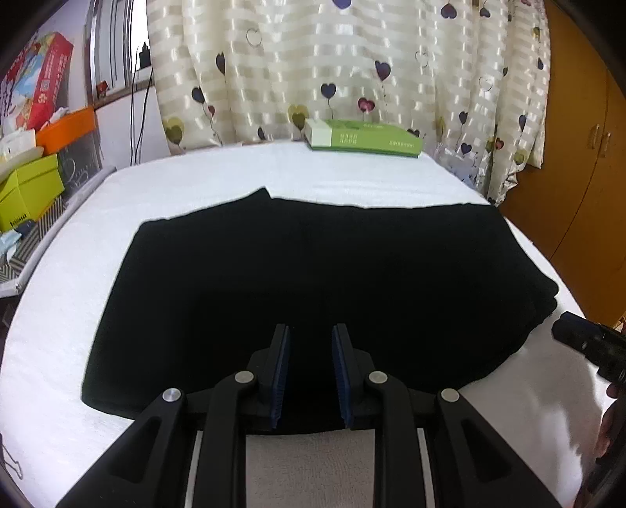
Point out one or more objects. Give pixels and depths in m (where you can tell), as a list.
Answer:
- green box (364,139): 0.413 m
- wooden wardrobe (587,156)
- heart-print curtain (313,59)
- white towel-covered table (59,313)

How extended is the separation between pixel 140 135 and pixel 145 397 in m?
0.688

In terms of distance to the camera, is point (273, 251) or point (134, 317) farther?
point (273, 251)

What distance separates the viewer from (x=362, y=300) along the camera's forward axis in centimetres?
16.7

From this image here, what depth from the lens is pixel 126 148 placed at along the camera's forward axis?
48.3 cm

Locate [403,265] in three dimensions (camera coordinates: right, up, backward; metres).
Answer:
(0.080, 0.003, -0.191)

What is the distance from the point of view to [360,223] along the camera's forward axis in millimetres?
231

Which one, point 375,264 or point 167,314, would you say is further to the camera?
point 375,264

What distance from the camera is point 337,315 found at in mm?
158

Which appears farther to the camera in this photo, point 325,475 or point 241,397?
point 325,475

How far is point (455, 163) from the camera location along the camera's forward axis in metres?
0.572

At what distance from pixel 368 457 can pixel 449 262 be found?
174 millimetres

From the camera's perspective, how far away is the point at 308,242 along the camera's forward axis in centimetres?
20.9

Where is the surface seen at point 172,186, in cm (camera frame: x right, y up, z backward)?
(-21.1, 12.9, -31.5)

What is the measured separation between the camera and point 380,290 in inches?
6.83

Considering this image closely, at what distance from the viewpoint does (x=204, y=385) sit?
0.397ft

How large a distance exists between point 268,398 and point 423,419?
5.2cm

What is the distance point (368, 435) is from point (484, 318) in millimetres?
126
